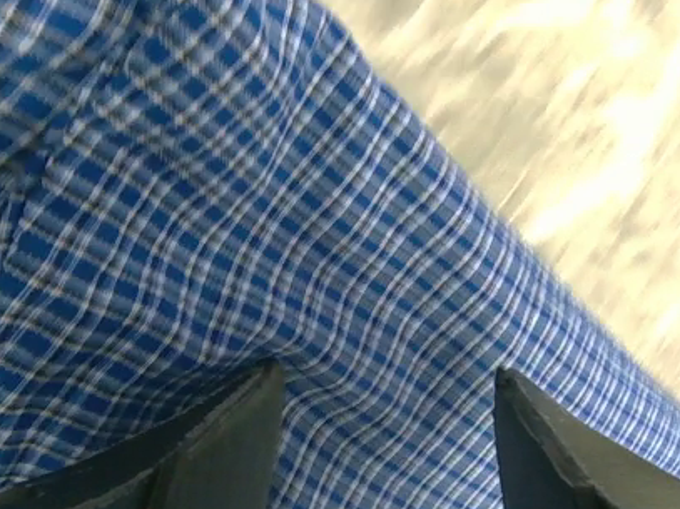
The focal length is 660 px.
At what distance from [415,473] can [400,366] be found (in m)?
0.035

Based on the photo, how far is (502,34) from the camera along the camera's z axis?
0.159 meters

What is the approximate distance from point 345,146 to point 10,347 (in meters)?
0.080

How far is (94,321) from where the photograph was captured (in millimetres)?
137

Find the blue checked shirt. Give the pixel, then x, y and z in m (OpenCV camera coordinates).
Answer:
[213, 232], at (-0.027, -0.004, 0.144)

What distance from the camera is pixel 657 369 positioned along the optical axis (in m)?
0.228

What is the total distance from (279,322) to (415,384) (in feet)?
0.146

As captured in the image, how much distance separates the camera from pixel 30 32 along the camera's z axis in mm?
119

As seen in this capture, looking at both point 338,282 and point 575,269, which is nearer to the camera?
point 338,282

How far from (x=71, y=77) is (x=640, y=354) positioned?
19.4cm

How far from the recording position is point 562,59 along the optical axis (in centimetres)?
16.9

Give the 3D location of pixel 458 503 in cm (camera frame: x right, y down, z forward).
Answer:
(3.6, 7.6, 19.2)

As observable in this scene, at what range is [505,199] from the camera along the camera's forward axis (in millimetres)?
173

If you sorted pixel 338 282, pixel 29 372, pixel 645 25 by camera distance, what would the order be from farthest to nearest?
pixel 645 25 > pixel 338 282 > pixel 29 372

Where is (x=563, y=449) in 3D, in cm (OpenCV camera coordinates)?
(3.2, 2.8, 9.0)

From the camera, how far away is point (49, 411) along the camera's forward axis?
14.0cm

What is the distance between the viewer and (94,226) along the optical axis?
13.4 cm

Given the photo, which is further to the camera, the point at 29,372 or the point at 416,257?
the point at 416,257
